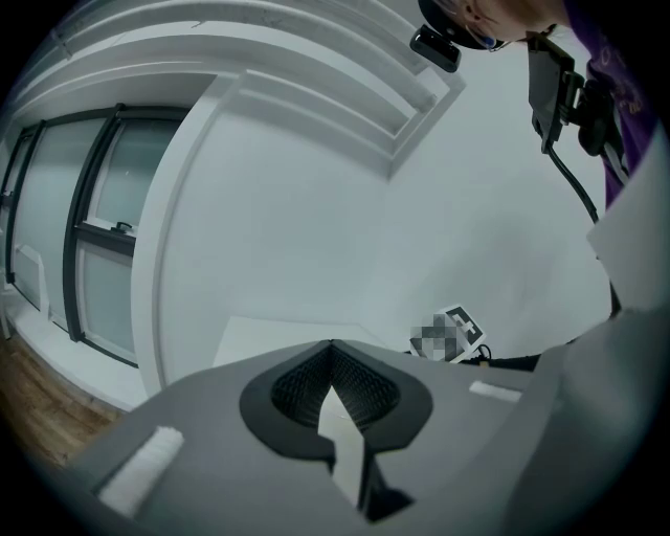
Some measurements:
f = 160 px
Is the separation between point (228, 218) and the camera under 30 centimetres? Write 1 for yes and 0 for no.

0

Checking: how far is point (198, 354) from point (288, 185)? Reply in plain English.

Estimated: 82.8 centimetres.

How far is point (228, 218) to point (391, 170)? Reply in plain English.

The distance is about 88.7 centimetres.

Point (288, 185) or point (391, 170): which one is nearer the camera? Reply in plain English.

Looks like point (288, 185).

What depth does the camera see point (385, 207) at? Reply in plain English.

Estimated at 81.6 centimetres.

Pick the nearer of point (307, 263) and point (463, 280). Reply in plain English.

I'd say point (463, 280).

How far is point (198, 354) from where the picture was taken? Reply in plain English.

I'd estimate 50.4 centimetres.

